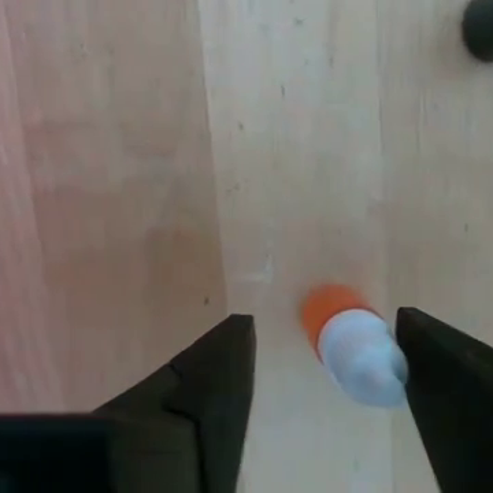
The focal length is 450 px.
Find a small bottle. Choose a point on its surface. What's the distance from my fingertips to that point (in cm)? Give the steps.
Where the fingertips would meet: at (324, 323), depth ≈ 10.9 cm
Small bottle: at (354, 343), depth ≈ 8.8 cm
Ahead = object depth − fingertip depth = 8.8 − 10.9 = -2.1 cm
Right of the fingertips ≈ 0.4 cm
Down from the fingertips ≈ 0.0 cm
Total distance = √(ahead² + right² + down²) = √((-2.1)² + 0.4² + 0.0²) = 2.1 cm
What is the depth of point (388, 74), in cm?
12.5
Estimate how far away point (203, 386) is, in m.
0.07
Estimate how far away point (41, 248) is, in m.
0.12
